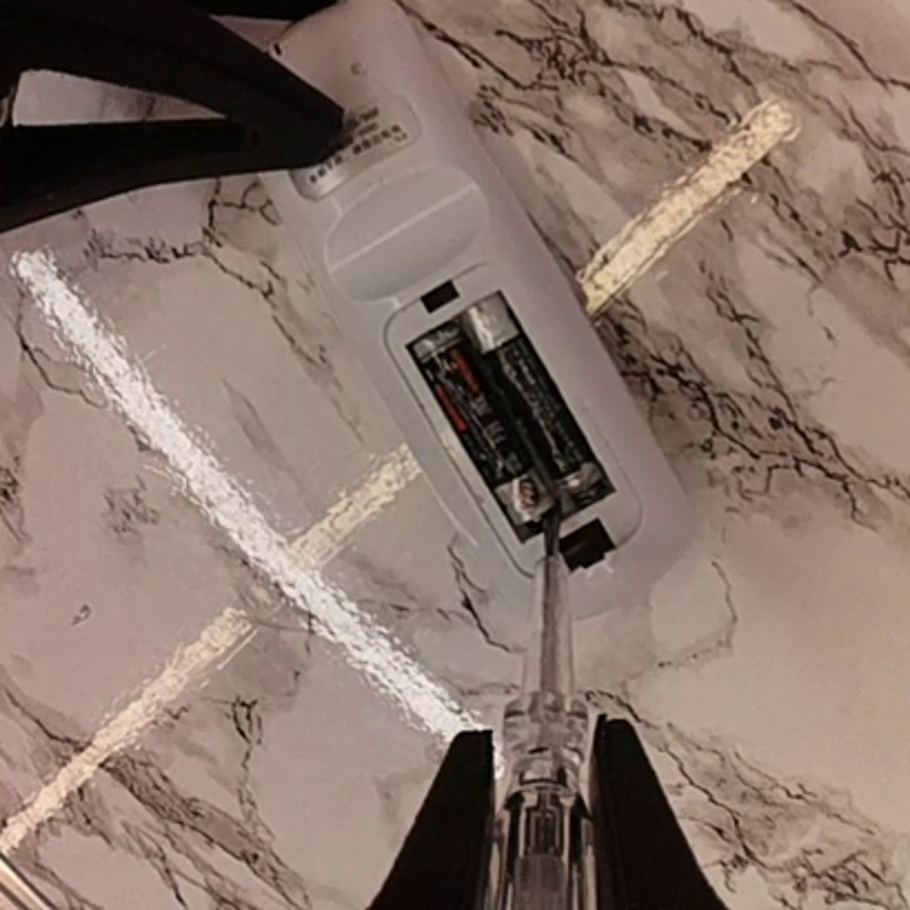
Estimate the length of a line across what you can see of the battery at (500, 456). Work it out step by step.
Physical span: about 4.3 cm
Edge pixels: (431, 333), (540, 527)
Span in the image = sqrt((540 - 431)^2 + (527 - 333)^2) = 223 px
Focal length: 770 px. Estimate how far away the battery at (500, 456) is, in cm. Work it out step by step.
Depth = focal length * physical span / span in the image = 770 * 4.3 / 223 = 14.8 cm
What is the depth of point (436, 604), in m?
0.170
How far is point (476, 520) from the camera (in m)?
0.151
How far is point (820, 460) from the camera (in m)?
0.166
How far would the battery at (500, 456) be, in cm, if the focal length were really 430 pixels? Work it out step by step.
Depth = focal length * physical span / span in the image = 430 * 4.3 / 223 = 8.3 cm
